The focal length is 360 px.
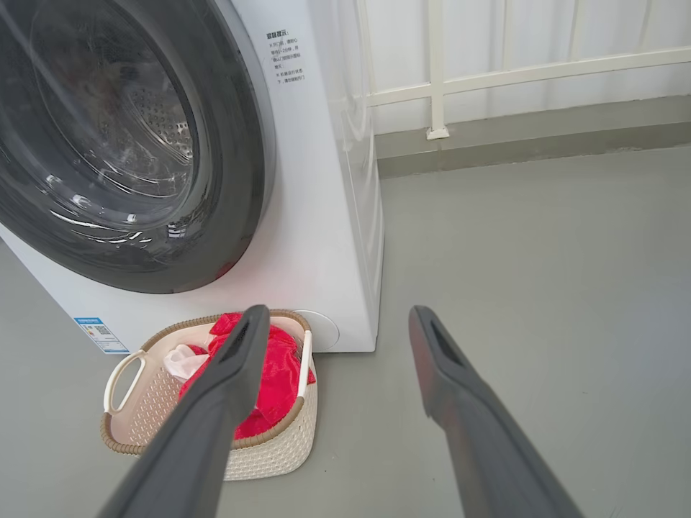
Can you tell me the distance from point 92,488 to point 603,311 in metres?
0.859

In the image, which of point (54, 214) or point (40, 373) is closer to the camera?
point (54, 214)

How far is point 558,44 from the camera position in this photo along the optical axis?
3.499ft

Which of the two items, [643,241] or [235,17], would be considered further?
[643,241]

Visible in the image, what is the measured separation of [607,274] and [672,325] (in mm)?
134

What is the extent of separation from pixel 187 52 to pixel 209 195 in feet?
0.536

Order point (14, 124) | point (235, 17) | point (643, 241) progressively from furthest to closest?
point (643, 241)
point (14, 124)
point (235, 17)

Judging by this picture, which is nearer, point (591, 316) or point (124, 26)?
point (124, 26)

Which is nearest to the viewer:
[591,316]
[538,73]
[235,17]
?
[235,17]

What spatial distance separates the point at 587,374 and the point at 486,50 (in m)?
0.998

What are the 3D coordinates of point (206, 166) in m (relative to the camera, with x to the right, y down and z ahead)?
(-0.167, -0.112, 0.416)

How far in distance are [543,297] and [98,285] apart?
2.610ft

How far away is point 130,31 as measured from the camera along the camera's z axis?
0.362 m

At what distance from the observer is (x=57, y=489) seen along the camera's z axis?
526mm

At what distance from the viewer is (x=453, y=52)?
1097 millimetres

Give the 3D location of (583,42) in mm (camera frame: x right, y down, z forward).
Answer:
(714, -652, 1064)

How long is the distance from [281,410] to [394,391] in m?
0.179

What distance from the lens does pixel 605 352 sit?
526 mm

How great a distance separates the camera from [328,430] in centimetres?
51.9

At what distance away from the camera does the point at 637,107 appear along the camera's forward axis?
1.074 metres

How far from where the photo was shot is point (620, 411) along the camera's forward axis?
0.455 m

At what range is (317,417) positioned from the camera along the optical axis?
540 millimetres

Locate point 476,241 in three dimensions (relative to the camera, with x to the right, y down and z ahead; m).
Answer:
(0.292, -0.040, 0.809)
